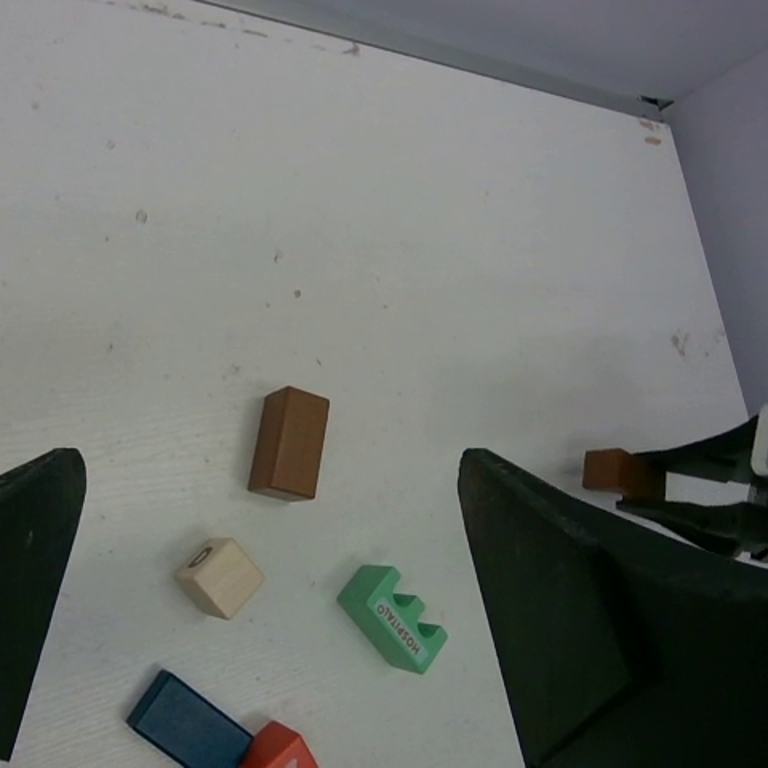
> Assuming the camera doesn't move, which way should the lighter brown wooden block located at (220, 576) be pushed sideways so it sits in the horizontal centre of the image?
right
> In the camera view, which way is the lighter brown wooden block located at (220, 576) from the green notched wooden block located at (408, 644): left or right?
left
> Against the blue block located at (170, 716), is the green notched wooden block located at (408, 644) positioned right or left in this shot?
right
